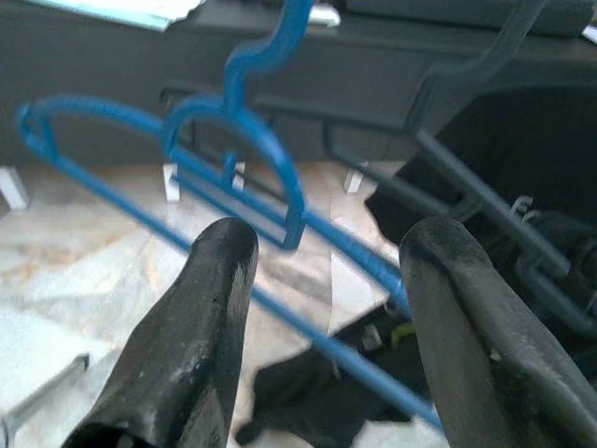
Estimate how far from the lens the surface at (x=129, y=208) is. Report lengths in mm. 227 mm.
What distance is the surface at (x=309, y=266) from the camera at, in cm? 97.6 cm.
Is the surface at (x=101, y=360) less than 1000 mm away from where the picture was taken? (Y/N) Y.
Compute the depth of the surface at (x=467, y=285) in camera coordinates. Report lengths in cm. 6.9 cm.
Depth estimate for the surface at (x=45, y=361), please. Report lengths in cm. 72.0 cm.
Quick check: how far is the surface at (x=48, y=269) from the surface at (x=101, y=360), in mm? 269 mm.
